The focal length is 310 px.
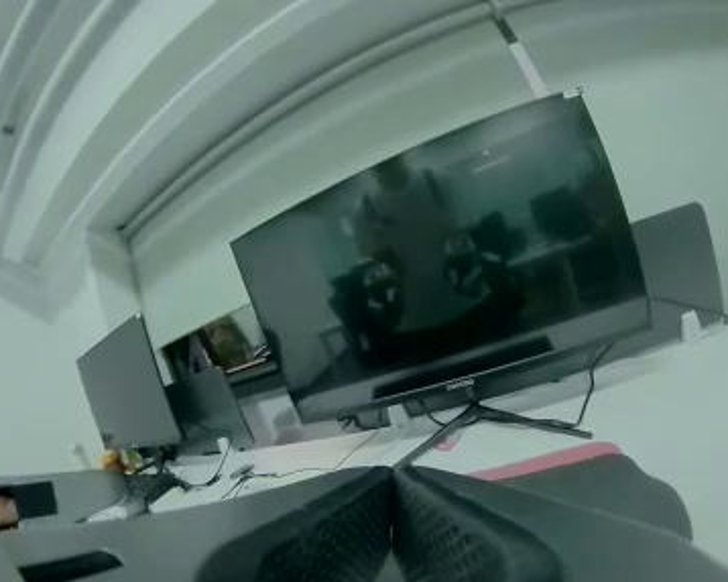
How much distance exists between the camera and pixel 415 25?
0.83m

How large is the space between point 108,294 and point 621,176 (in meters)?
2.04

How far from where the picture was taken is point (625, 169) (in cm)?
67.4

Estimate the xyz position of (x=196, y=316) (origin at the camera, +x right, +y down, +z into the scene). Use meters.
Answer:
(-0.713, 0.100, 1.239)

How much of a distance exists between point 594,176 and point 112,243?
186.5cm

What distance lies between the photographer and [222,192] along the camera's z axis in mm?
1160

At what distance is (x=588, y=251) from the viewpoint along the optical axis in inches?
14.78

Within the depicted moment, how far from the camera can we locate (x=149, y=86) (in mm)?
930

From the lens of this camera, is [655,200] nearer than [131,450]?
Yes

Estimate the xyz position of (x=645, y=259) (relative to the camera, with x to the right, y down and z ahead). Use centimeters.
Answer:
(51.4, -6.8, 44.2)

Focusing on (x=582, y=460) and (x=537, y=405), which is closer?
(x=582, y=460)

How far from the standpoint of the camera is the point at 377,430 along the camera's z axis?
66.4 centimetres

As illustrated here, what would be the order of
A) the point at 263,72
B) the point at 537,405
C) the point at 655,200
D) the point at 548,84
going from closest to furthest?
1. the point at 537,405
2. the point at 655,200
3. the point at 548,84
4. the point at 263,72

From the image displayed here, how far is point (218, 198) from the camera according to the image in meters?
1.17

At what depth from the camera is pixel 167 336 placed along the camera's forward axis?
131.4cm

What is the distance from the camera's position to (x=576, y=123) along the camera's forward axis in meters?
0.36

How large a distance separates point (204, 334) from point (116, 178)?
0.83m

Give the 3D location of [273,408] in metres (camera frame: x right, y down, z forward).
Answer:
(-0.412, 0.519, 1.313)

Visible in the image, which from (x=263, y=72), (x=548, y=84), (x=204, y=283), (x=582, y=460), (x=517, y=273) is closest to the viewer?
(x=582, y=460)

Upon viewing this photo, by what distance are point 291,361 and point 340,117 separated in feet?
2.71

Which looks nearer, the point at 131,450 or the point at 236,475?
the point at 236,475

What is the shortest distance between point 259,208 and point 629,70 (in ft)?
4.30

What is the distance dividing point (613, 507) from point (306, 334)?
1.629ft
